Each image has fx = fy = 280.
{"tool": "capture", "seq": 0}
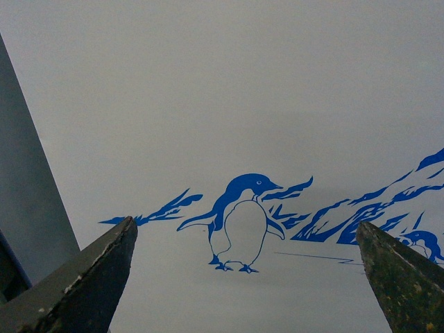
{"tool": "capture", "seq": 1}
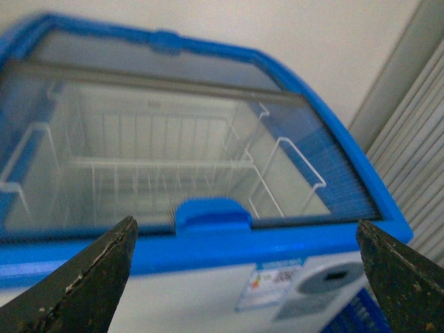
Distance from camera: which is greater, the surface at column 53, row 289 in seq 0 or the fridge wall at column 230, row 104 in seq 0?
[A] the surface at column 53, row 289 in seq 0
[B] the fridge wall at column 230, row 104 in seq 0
B
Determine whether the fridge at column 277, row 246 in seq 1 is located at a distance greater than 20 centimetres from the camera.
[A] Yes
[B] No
A
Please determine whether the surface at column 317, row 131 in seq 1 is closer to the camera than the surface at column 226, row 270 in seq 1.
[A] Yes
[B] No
B
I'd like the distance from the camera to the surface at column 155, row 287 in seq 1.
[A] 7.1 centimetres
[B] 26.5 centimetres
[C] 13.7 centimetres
B
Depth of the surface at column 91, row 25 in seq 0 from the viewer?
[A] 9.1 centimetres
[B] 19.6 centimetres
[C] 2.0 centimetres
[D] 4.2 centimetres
B
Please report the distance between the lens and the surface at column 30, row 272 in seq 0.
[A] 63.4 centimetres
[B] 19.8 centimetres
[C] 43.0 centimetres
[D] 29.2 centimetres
C
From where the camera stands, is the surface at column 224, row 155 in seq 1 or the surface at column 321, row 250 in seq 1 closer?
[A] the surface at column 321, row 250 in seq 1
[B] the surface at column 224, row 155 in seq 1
A
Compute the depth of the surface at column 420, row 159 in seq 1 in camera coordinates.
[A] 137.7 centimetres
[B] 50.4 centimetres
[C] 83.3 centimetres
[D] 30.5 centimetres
C
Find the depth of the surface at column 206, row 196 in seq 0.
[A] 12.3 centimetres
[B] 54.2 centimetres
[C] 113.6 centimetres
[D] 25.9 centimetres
D
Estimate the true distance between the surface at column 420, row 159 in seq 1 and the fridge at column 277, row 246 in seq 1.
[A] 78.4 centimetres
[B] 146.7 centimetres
A
